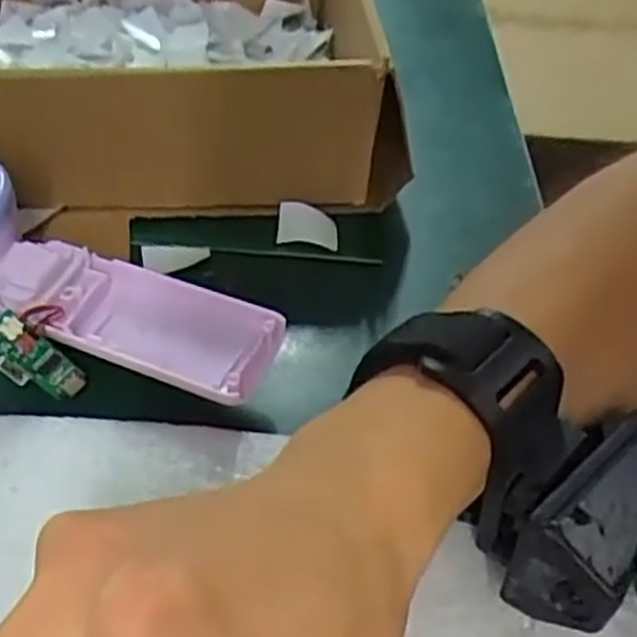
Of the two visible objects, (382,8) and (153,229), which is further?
(382,8)

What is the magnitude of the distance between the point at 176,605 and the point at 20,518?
4.95 inches

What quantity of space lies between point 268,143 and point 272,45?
0.16 meters

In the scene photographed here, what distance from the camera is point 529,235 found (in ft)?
1.05

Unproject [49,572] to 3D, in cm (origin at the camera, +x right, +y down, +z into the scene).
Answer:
(-5.5, 5.2, 16.8)

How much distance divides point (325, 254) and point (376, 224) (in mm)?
37

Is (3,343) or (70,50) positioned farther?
(70,50)

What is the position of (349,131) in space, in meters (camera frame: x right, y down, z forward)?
(0.013, -0.081, 0.376)

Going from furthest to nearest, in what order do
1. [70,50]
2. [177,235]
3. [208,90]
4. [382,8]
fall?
1. [382,8]
2. [70,50]
3. [177,235]
4. [208,90]

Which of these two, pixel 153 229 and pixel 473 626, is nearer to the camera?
pixel 473 626

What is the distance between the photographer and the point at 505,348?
0.25m

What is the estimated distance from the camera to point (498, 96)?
500mm

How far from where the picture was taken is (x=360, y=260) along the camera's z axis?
15.12 inches

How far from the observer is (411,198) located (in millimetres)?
415

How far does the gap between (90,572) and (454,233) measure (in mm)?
276

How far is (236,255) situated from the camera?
38.0 centimetres

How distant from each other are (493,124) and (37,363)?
0.29m

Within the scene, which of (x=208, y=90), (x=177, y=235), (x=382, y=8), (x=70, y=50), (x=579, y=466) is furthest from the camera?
(x=382, y=8)

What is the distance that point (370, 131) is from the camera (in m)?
0.38

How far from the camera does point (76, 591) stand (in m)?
0.17

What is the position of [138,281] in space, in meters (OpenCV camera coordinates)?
(-0.070, -0.015, 0.325)

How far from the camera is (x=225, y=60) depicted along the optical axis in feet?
1.60
